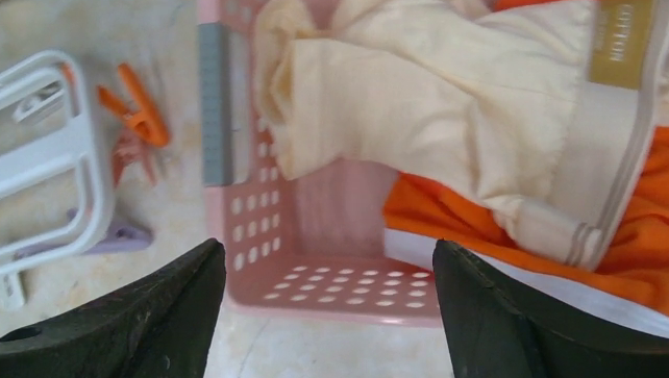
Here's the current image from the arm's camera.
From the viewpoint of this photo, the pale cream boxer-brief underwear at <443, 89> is 23.3 cm away.
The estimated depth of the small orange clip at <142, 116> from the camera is 30.6 cm.
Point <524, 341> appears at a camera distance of 7.9 cm.
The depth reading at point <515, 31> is 21.2 cm.
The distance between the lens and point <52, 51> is 29.5 cm.
